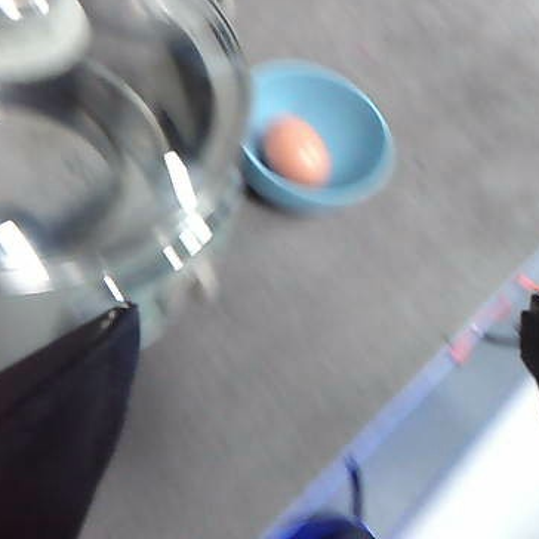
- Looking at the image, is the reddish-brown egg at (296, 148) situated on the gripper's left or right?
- left
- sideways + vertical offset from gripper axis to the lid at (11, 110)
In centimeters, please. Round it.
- left by 20 centimeters, then down by 3 centimeters
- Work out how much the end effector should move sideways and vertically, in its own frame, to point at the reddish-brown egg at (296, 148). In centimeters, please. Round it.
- left by 3 centimeters, then down by 7 centimeters
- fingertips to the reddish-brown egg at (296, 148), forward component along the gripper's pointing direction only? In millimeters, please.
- 343 millimeters
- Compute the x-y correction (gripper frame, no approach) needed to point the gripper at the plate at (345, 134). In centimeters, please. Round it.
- right by 1 centimeter, then down by 7 centimeters
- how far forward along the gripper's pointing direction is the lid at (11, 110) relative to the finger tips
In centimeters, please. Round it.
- 29 centimeters
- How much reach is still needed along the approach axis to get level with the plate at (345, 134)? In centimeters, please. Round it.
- 38 centimeters
